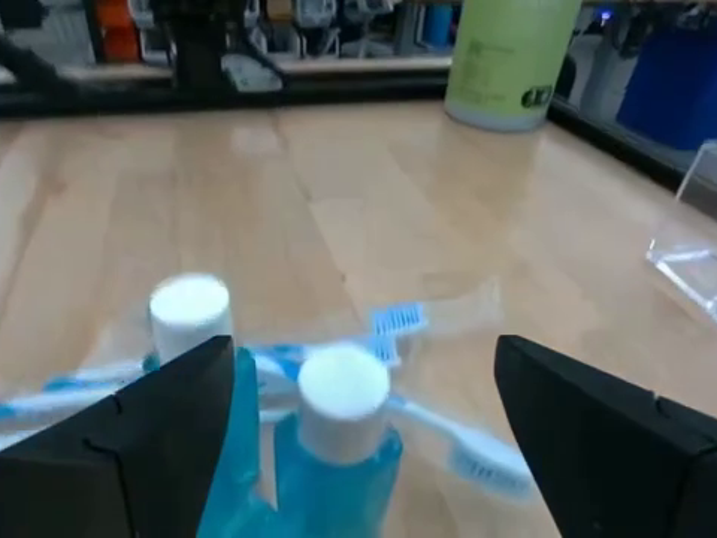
(1) Farther one, the spot at (x=655, y=27) or the spot at (x=625, y=505)?
Solution: spot at (x=655, y=27)
(2) What's the distance from my viewpoint to the spot at (x=103, y=274), in inches? Leave out the unit.
Solution: 10.8
(3) For my depth test, please say which of the spot at (x=354, y=69) and the spot at (x=138, y=372) is the farther object.
Solution: spot at (x=354, y=69)
(4) How far away does the spot at (x=593, y=484) sit from the point where this was shot, in inches? Leave out the unit.
Solution: 3.1
(5) What's the camera depth reading for the spot at (x=277, y=205), in inches? Leave out the unit.
Solution: 13.9
(6) Checking: how far is the spot at (x=625, y=505) from the spot at (x=103, y=274), in inches? Leave out the unit.
Solution: 11.0
(7) Not the pixel distance, the real one: how far is the spot at (x=655, y=27) from the spot at (x=593, y=484), in inches? Leave out the unit.
Solution: 132.7
